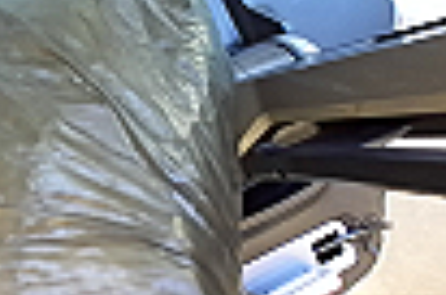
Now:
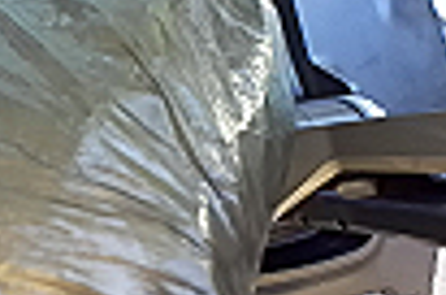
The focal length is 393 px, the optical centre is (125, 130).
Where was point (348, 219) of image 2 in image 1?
[285, 168]
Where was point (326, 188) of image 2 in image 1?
[263, 141]
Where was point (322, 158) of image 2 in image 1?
[252, 113]
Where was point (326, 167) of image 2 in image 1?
[257, 121]
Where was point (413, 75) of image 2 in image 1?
[346, 0]
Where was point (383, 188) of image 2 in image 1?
[316, 130]
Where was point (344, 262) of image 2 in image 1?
[300, 197]
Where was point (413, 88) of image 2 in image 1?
[348, 14]
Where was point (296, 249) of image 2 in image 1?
[254, 193]
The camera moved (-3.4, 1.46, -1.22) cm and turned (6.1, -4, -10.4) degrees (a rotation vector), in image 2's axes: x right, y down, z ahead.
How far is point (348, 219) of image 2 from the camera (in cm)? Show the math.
Match in image 1: (285, 168)
Lens distortion: small
Corrected for the turn = (285, 168) rotated by (-6.1, 4, 10.4) degrees = (308, 245)
Parallax in x = 308 − 348 = -40 px
Pixels from centre = 308 − 125 = 183 px
Depth = (focal length × move right − pixels from centre × move ahead) / parallax = (393 × (-3.4) − 183 × (-1.22)) / (-40) = (-1336.2 − (-223.26)) / (-40) = -1112.94 / (-40) = 27.8 cm
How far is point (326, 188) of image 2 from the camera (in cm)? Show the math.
Match in image 1: (263, 141)
Lens distortion: small
Corrected for the turn = (263, 141) rotated by (-6.1, 4, 10.4) degrees = (288, 212)
Parallax in x = 288 − 326 = -38 px
Pixels from centre = 288 − 125 = 163 px
Depth = (focal length × move right − pixels from centre × move ahead) / parallax = (393 × (-3.4) − 163 × (-1.22)) / (-38) = (-1336.2 − (-198.86)) / (-38) = -1137.34 / (-38) = 29.9 cm
